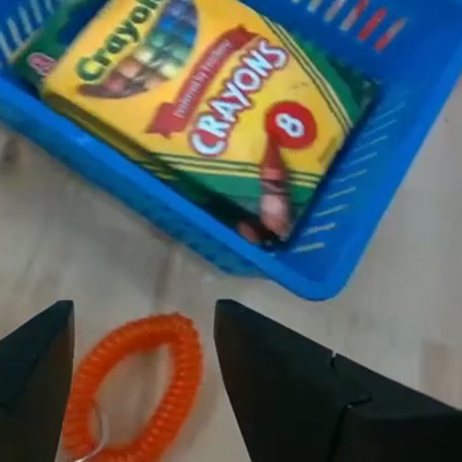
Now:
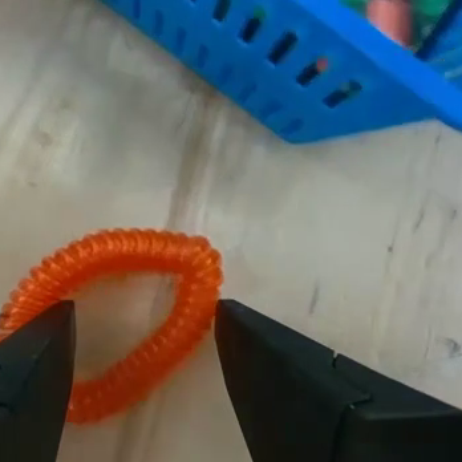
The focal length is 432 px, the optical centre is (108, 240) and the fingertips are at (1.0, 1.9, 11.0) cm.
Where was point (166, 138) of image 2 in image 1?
[142, 271]
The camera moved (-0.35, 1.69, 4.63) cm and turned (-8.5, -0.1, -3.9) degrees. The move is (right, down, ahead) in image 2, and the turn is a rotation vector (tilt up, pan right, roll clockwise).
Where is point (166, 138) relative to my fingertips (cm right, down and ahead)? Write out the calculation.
In image 1: (142, 271)
Lens distortion: small
With the camera's turn undone = (142, 271) rotated by (8.5, 0.1, 3.9) degrees = (143, 209)
Parallax in y = 209 − 138 = 71 px
Pixels from centre = 209 − 240 = -31 px
Depth = (focal length × move down − pixels from centre × move ahead) / parallax = (432 × 1.69 − (-31) × 4.63) / 71 = (730.08 − (-143.53)) / 71 = 873.61 / 71 = 12.3 cm
Right of the camera = (x − centre x) × depth / focal length = (166 − 108) × 12.3 / 432 = 1.7 cm
Down from the camera = (y − centre y) × depth / focal length = (138 − 240) × 12.3 / 432 = -2.9 cm
From the fingertips = (right, down, depth) − fingertips = (1.7, -2.9, 12.3) − (1.0, 1.9, 11.0) = (0.7, -4.8, 1.3) cm
Would closing now pinch that exact spot? no
